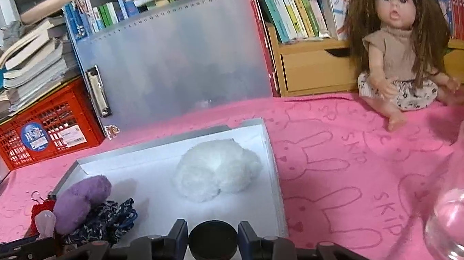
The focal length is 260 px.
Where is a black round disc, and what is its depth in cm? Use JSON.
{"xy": [214, 239], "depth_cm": 14.3}
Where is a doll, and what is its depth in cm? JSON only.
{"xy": [396, 27], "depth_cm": 25.6}
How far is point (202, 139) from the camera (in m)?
0.340
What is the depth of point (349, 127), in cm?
30.6
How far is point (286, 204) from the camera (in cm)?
24.1
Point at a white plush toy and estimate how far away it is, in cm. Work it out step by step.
Position in the image: (214, 167)
Edge pixels: (173, 180), (258, 157)
Size in the image = √((258 − 173)² + (180 − 157)²) = 88 px
Actual size ≈ 9.4 cm
Distance from the camera = focal length × actual size ÷ size in the image = 260 × 9.4 ÷ 88 = 27.8 cm
